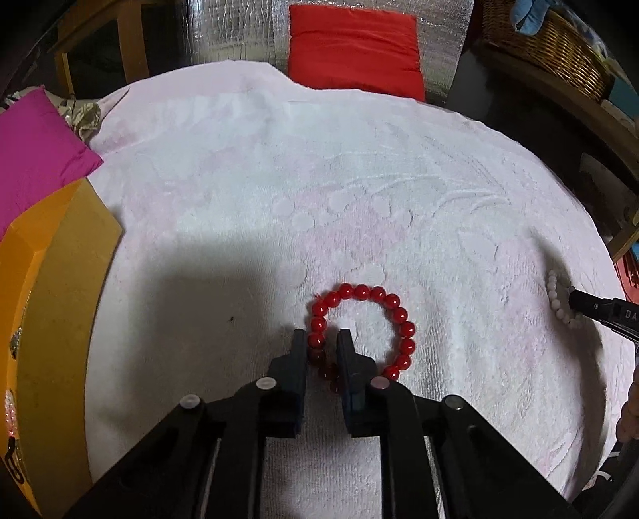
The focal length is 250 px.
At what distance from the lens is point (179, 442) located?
0.047m

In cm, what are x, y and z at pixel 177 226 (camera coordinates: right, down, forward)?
(-11.0, -3.7, 16.7)

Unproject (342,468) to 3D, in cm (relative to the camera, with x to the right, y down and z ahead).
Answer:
(1.2, 9.4, 9.1)

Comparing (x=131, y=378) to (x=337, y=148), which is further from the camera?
(x=337, y=148)

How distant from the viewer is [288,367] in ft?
0.292

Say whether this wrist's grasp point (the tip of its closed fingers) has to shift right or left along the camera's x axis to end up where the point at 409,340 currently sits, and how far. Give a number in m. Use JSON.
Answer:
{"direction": "right", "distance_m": 0.050}

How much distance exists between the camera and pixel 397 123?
0.298m

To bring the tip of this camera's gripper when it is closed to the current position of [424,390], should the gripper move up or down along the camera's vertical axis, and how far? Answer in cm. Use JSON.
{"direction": "down", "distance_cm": 2.8}

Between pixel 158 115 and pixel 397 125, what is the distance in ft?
1.381

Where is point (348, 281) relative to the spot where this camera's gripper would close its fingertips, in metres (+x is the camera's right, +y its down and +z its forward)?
(0.018, -0.030, 0.017)

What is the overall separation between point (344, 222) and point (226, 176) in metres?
0.120

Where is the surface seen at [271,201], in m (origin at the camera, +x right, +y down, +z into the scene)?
(-0.036, -0.057, 0.183)

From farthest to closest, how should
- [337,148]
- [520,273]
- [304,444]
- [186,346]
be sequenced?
[337,148] → [520,273] → [186,346] → [304,444]

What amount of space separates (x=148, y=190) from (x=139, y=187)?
20mm

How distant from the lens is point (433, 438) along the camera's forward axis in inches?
2.38

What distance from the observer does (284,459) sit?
0.305 feet

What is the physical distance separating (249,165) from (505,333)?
10.09 inches

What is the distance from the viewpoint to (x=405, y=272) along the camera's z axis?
0.495 feet

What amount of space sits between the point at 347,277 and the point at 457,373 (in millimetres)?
89

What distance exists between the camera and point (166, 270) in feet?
0.479

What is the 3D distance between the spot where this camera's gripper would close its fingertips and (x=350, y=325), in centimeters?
1.9

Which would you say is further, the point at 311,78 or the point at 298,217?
the point at 311,78

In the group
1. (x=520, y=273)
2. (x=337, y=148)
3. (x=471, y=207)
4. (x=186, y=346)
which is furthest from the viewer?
(x=337, y=148)

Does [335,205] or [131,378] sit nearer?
[131,378]

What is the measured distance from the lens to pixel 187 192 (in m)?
0.189

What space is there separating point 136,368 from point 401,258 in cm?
18.3

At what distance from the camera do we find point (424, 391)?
0.112 metres
